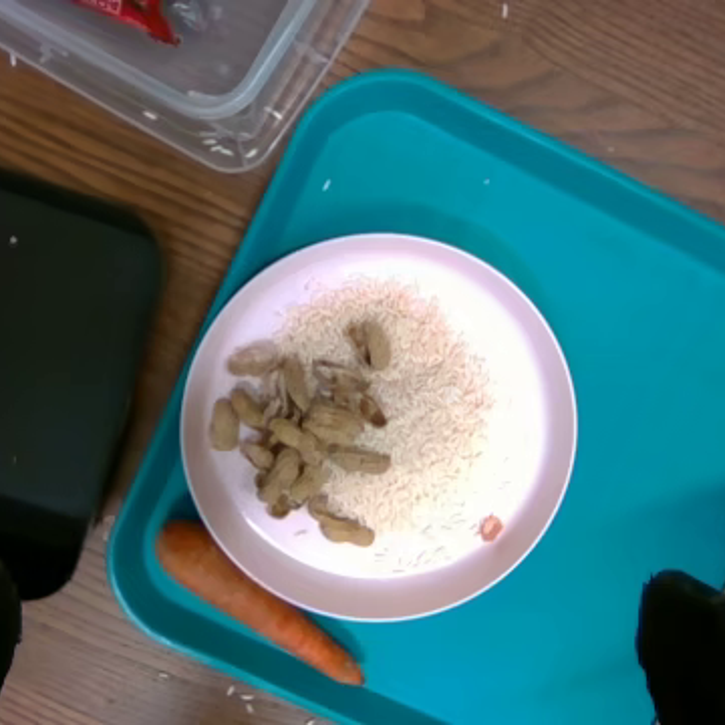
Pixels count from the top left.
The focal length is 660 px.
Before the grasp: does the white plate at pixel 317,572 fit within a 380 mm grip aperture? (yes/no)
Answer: Yes.
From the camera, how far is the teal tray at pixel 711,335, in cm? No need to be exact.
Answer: About 32 cm.
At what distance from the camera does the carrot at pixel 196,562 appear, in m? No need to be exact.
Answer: Somewhere near 0.31 m.
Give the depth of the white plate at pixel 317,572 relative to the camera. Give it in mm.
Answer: The camera is 331 mm from the white plate at pixel 317,572.
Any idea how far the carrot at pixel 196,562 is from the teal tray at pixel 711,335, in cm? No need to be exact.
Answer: It comes to 28 cm.
